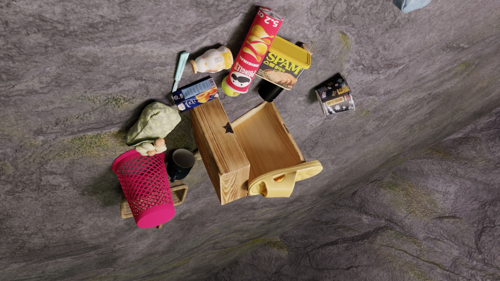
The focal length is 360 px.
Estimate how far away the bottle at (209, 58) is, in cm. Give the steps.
Edges: (191, 66), (232, 55)
Physical span across the line of sight: about 11.3 cm
Apparent span = sqrt((232 - 191)^2 + (66 - 55)^2) = 42 px
Distance = focal length * physical span / apparent span = 360 * 11.3 / 42 = 96.9 cm
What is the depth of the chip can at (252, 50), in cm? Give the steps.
Edges: (272, 11), (232, 92)
Physical span across the line of sight: about 23.8 cm
Apparent span = sqrt((272 - 232)^2 + (92 - 11)^2) = 90 px
Distance = focal length * physical span / apparent span = 360 * 23.8 / 90 = 95.2 cm
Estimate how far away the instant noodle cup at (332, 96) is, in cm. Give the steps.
Edges: (337, 73), (352, 110)
Physical span across the line of sight: about 14.9 cm
Apparent span = sqrt((352 - 337)^2 + (110 - 73)^2) = 40 px
Distance = focal length * physical span / apparent span = 360 * 14.9 / 40 = 134.1 cm
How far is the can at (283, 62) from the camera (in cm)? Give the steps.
Edges: (295, 44), (275, 84)
Physical span across the line of sight: about 12.7 cm
Apparent span = sqrt((295 - 275)^2 + (84 - 44)^2) = 45 px
Distance = focal length * physical span / apparent span = 360 * 12.7 / 45 = 101.6 cm
